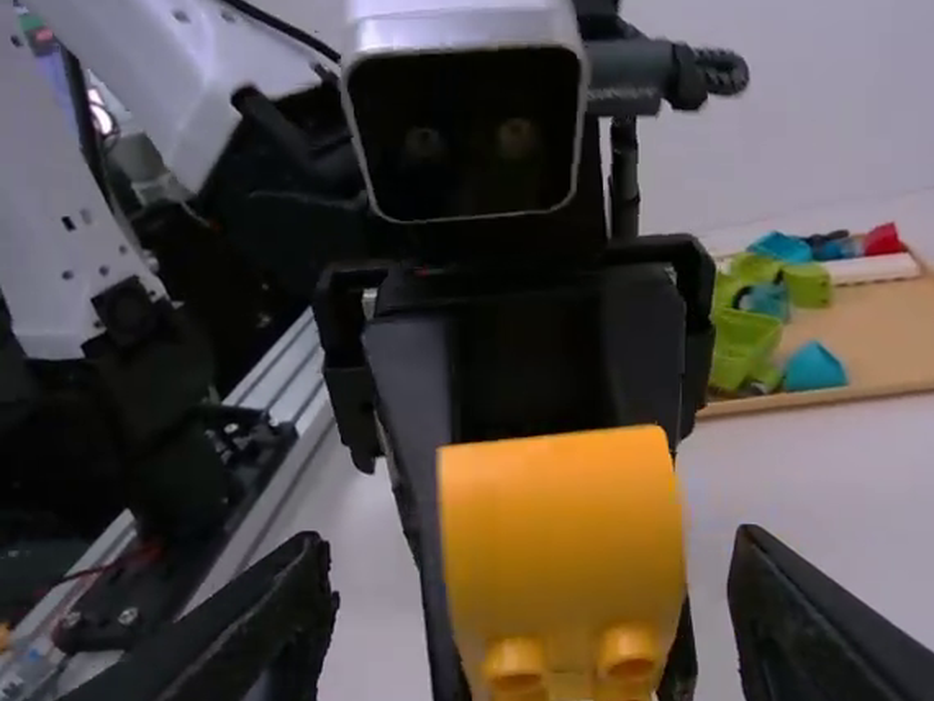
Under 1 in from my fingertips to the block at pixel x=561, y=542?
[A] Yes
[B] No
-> A
